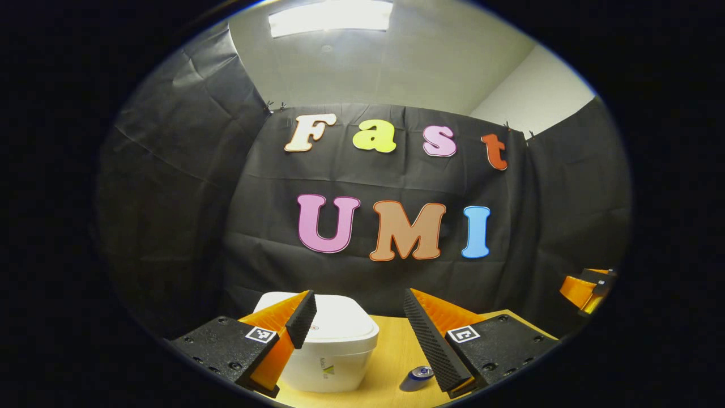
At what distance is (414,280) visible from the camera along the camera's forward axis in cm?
70.9

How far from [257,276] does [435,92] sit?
2.67 m

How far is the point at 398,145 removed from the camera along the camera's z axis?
2.710ft

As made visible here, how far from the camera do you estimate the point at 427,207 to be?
0.73m

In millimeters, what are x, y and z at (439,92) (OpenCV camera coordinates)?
(967, -1610, 1670)

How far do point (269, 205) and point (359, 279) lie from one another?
569 millimetres

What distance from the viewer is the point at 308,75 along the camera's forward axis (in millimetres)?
1529

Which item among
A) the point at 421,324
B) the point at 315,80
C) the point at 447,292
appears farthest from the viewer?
the point at 315,80

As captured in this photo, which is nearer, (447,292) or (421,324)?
(421,324)

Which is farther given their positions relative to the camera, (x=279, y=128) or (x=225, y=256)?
(x=279, y=128)

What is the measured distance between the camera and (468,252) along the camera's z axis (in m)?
0.68

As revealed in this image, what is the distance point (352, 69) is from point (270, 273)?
232.3cm

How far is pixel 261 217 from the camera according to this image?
766 millimetres

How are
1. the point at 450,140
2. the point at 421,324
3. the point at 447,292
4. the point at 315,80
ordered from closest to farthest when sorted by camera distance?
the point at 421,324 → the point at 447,292 → the point at 450,140 → the point at 315,80

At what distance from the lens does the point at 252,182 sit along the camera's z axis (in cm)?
79.7

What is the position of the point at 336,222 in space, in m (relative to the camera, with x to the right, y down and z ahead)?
(-0.113, 0.081, 0.752)

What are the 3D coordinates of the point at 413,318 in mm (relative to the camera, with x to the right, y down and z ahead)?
(39, 100, 110)

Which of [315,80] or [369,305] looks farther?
[315,80]

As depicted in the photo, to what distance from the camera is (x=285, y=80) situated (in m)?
1.57

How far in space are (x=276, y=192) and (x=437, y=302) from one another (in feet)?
2.77

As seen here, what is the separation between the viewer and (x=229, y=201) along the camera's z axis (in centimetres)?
73.3

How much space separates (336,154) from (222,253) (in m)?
0.85

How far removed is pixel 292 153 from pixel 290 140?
0.11m
